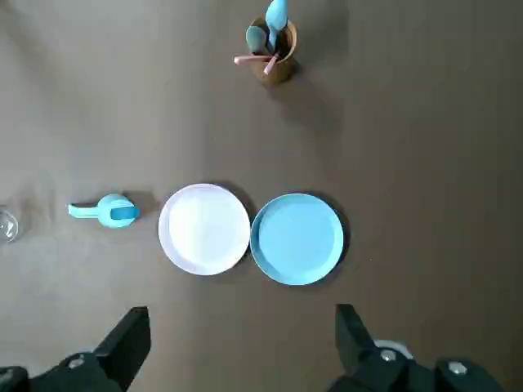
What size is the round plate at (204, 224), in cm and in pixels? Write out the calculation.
True size ≈ 18.2 cm
Edges: (158, 229), (249, 229)
Apparent size = 249 - 158 = 91 px
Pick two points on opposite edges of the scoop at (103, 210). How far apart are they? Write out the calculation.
True size ≈ 13.6 cm
Edges: (69, 210), (139, 210)
Apparent size = 139 - 69 = 70 px
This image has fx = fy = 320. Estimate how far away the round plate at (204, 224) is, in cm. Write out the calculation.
Distance from the camera = focal length * true size / apparent size = 320 * 18.2 / 91 = 64.0 cm
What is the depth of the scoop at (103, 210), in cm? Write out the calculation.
Distance from the camera = focal length * true size / apparent size = 320 * 13.6 / 70 = 62.2 cm
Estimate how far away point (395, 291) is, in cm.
64.1
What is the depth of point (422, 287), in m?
0.638
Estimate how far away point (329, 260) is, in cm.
63.4
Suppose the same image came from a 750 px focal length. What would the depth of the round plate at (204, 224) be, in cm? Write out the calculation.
Distance from the camera = focal length * true size / apparent size = 750 * 18.2 / 91 = 150.0 cm
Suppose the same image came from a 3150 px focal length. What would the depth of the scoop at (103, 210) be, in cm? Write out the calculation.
Distance from the camera = focal length * true size / apparent size = 3150 * 13.6 / 70 = 612.0 cm
